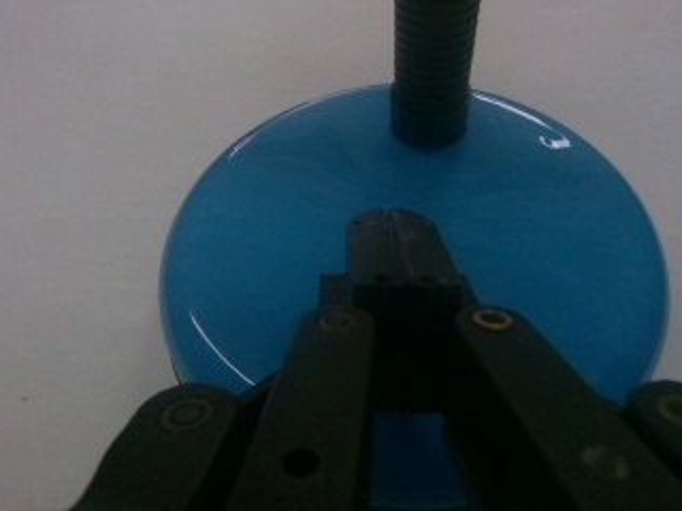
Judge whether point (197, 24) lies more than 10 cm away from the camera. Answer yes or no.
yes
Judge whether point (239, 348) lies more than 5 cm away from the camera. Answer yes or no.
yes
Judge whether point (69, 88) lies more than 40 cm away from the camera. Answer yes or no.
no
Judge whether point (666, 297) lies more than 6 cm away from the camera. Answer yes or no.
yes
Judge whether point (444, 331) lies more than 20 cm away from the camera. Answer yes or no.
no
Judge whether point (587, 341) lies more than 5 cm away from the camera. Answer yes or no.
yes
